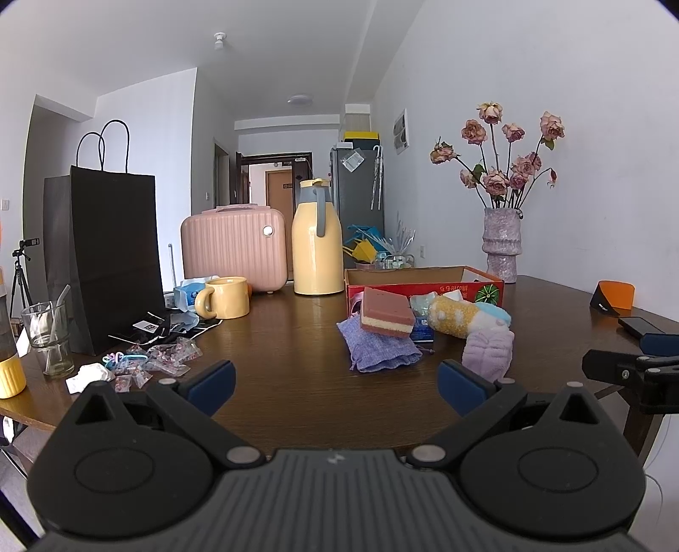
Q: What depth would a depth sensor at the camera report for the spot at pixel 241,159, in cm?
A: It's about 463cm away.
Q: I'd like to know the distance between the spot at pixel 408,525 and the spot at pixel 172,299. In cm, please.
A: About 82cm, straight-line.
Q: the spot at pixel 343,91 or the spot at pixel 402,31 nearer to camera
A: Should be the spot at pixel 402,31.
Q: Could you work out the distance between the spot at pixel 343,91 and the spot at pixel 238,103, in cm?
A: They're about 145cm apart.
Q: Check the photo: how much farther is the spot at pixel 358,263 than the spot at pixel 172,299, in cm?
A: 260cm farther.
